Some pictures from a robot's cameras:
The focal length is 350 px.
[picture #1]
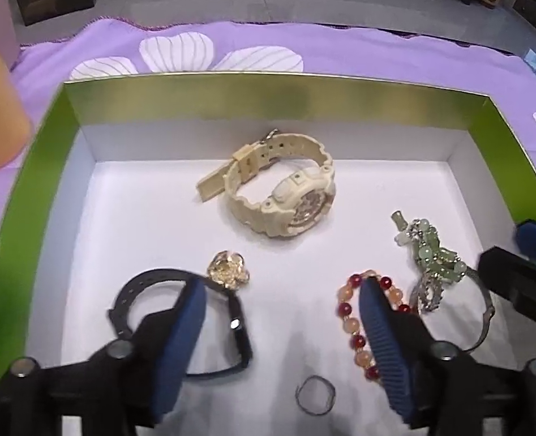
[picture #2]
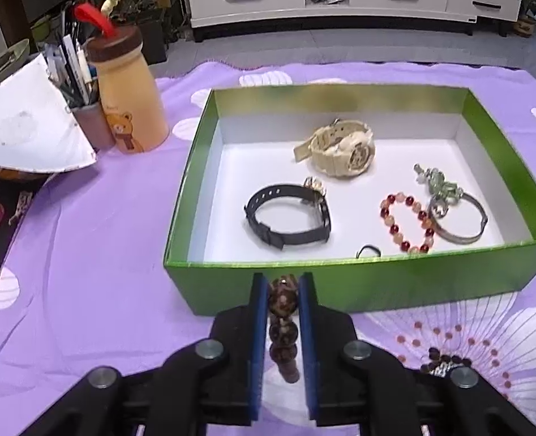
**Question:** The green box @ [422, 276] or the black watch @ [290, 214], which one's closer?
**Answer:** green box

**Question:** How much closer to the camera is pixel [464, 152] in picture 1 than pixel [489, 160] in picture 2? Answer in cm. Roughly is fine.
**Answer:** 6

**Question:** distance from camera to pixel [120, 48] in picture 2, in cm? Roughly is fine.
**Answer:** 30

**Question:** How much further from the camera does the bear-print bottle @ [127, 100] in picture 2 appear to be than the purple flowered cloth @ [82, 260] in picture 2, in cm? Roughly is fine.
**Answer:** 5

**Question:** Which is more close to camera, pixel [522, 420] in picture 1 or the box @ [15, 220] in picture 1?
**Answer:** pixel [522, 420] in picture 1

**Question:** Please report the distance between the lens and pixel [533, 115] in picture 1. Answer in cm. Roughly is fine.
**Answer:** 32

